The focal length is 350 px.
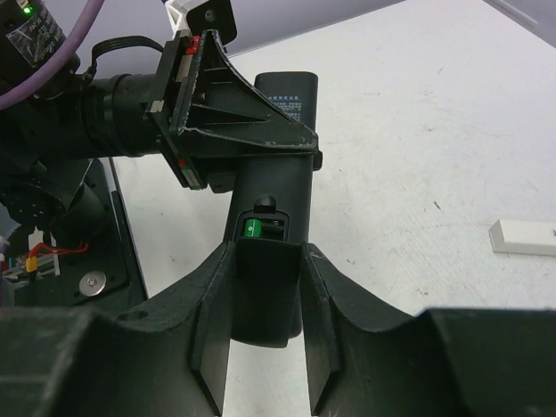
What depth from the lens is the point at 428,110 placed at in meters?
0.51

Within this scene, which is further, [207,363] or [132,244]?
[132,244]

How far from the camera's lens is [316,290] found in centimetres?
10.2

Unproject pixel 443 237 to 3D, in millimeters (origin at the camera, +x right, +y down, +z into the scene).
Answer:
(187, 33, 397)

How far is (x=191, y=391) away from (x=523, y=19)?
0.80 metres

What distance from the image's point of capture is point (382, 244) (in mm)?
396

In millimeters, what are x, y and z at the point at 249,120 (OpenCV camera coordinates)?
(-17, -54, 218)

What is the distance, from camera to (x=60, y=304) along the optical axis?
372mm

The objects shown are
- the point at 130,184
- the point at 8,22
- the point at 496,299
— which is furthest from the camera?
the point at 130,184

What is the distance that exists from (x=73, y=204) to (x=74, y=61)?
0.18m

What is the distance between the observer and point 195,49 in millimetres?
238

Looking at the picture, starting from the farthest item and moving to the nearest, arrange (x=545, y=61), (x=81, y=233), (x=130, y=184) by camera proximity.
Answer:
(x=545, y=61) → (x=130, y=184) → (x=81, y=233)

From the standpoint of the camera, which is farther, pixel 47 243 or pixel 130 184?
pixel 130 184

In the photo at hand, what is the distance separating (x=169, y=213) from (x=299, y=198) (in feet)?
0.90

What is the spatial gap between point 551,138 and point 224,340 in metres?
0.54

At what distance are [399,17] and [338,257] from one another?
499 mm

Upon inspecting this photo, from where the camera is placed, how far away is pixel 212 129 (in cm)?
21.4

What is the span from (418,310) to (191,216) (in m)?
0.28

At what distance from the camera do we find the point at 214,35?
24.4cm

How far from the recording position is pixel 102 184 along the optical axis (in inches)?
17.70

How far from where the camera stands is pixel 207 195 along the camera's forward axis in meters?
0.45

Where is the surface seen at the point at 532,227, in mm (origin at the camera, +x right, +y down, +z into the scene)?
(270, 20, 371)

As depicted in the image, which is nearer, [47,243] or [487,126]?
[47,243]
